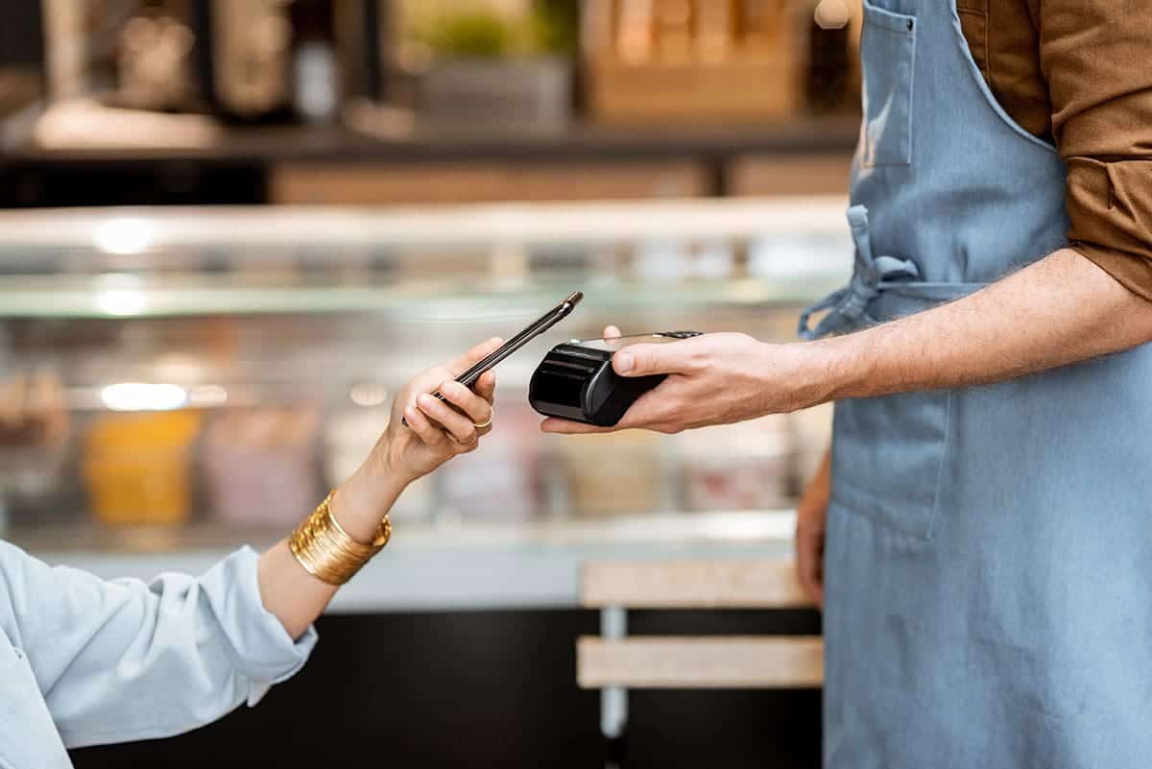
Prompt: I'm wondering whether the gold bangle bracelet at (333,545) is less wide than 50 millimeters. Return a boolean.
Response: false

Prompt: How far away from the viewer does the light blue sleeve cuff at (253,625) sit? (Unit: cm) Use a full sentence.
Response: The light blue sleeve cuff at (253,625) has a depth from the camera of 150.6 centimeters.

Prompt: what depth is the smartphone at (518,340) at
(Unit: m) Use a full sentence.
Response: Along the camera's viewing axis, the smartphone at (518,340) is 1.410 meters out.

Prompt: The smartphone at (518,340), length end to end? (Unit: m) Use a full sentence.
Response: The real-world length of the smartphone at (518,340) comes to approximately 0.144 meters.

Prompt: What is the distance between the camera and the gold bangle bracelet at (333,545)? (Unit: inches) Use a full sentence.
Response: The z-distance from the camera to the gold bangle bracelet at (333,545) is 59.3 inches.

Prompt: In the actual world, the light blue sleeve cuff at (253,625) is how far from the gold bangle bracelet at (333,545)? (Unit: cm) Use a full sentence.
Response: The distance of the light blue sleeve cuff at (253,625) from the gold bangle bracelet at (333,545) is about 7.8 centimeters.

